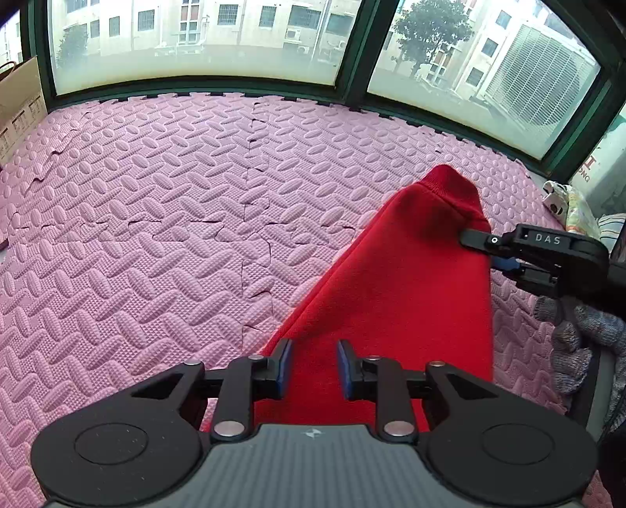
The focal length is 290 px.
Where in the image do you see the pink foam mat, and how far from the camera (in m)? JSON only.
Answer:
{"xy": [157, 235], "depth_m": 0.222}

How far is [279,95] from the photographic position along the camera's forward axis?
0.41 m

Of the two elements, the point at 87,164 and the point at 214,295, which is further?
the point at 87,164

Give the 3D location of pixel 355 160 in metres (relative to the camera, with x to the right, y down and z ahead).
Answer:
(0.050, -0.142, 0.337)

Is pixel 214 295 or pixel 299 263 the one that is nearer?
pixel 214 295

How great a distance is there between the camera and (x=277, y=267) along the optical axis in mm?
231

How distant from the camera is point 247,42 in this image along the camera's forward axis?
358 mm

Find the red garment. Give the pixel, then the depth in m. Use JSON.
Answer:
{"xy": [395, 297], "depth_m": 0.200}

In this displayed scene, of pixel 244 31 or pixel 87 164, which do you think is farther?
pixel 244 31

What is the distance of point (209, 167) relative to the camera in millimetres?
278

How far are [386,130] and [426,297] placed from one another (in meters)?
0.32

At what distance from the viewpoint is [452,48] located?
37.0 centimetres

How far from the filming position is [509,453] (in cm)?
4.4

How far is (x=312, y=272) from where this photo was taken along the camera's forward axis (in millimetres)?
234

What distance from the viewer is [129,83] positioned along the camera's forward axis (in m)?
0.35

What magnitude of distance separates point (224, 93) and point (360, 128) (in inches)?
8.88

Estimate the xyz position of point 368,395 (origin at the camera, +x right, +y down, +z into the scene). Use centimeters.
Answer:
(1.9, 4.2, 9.5)

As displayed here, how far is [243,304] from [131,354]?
0.09 meters

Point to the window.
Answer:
(196, 39)

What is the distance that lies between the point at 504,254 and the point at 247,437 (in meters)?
0.25
